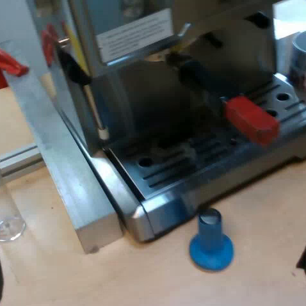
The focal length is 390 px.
In this image, pixel (10,285) is behind the holder at pixel (206,82) by roughly 94 millimeters.
In this image, the round blue tamper at pixel (211,241) is behind the dark handle at pixel (216,92) by roughly 65 millimeters.
From the look of it, the wooden tabletop at pixel (267,217) is 481 millimeters from the camera.
From where the picture was taken, the drip tray at pixel (190,159) is about 492 millimeters away.
